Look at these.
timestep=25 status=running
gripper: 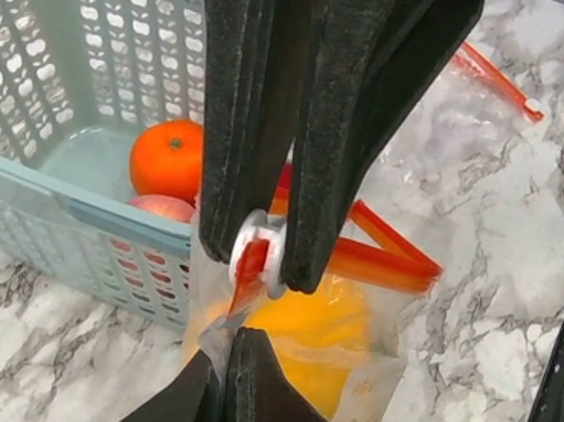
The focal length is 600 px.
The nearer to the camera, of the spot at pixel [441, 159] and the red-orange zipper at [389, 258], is the red-orange zipper at [389, 258].
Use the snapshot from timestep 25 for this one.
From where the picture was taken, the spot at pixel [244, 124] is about 4.0 in away.
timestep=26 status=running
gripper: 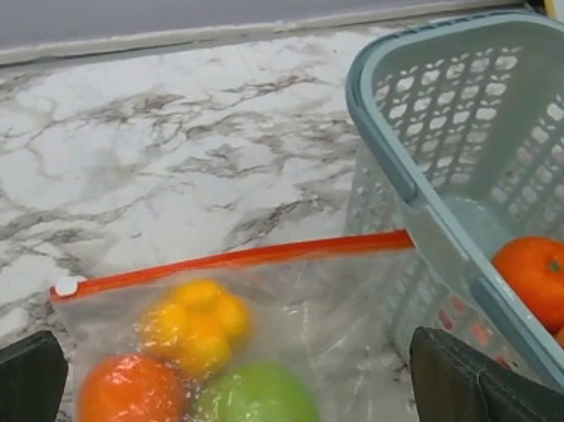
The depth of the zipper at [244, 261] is 16.5 in.
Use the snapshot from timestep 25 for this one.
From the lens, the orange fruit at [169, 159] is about 17.8 in away.
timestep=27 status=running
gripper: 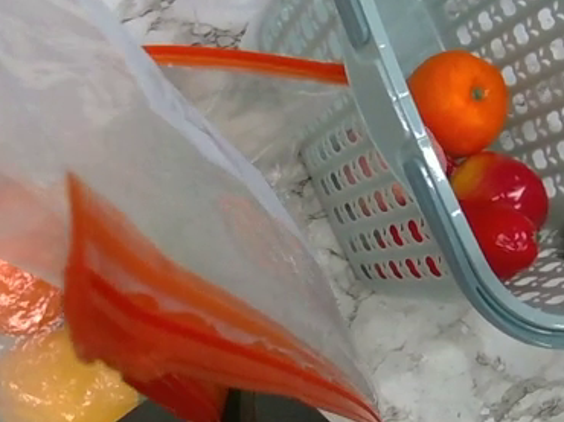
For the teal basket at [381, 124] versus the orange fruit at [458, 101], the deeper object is the orange fruit.
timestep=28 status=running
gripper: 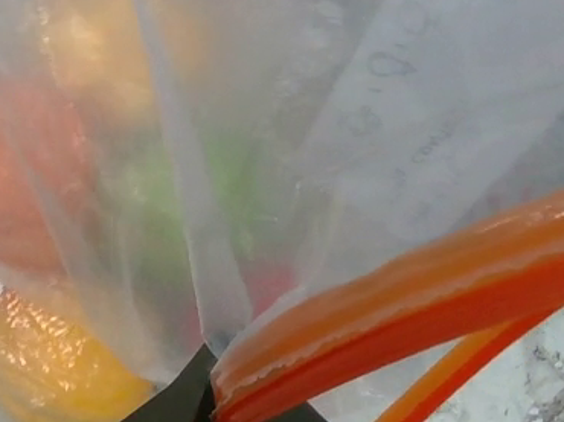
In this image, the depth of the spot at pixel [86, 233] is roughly 11.9 in.
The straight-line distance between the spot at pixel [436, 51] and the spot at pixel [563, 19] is 3.0 in.
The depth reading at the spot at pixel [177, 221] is 12.8 in.
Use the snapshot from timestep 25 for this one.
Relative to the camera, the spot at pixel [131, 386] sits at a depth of 16.0 in.
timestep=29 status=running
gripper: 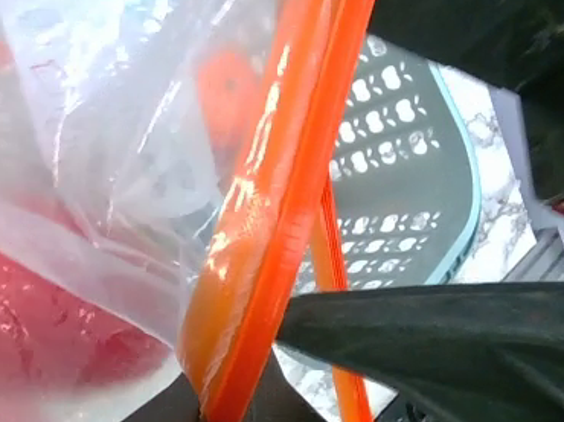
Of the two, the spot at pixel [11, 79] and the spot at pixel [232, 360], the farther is the spot at pixel [11, 79].
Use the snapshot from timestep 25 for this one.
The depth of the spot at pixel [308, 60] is 3.8 in.
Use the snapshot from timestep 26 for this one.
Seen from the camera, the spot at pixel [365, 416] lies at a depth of 16.3 in.
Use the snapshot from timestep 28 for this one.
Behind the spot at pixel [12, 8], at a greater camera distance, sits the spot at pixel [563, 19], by 2.1 in.
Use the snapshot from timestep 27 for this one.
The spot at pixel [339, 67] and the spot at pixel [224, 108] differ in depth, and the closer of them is the spot at pixel [339, 67].
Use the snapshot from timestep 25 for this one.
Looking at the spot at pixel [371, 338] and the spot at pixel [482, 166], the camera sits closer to the spot at pixel [371, 338].
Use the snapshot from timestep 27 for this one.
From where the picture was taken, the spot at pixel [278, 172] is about 17.2 in away.
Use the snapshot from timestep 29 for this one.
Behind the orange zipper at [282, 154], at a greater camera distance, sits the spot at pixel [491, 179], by 25.5 in.
